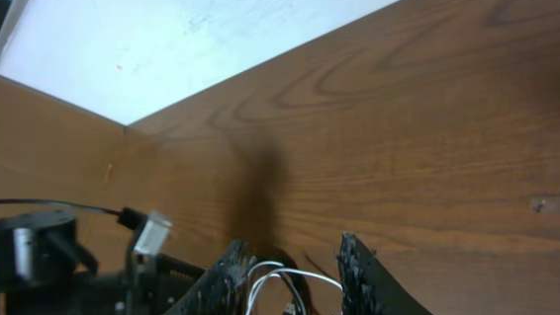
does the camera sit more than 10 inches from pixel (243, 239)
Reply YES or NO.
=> YES
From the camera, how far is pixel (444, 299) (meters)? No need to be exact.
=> About 0.30 meters.
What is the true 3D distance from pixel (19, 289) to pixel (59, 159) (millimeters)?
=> Best guess: 746 millimeters.
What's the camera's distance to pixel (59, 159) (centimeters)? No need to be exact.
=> 93 centimeters or so.
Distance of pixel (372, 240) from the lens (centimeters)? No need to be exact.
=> Close to 36 centimeters.
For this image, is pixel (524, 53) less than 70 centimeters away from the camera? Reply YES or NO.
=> YES
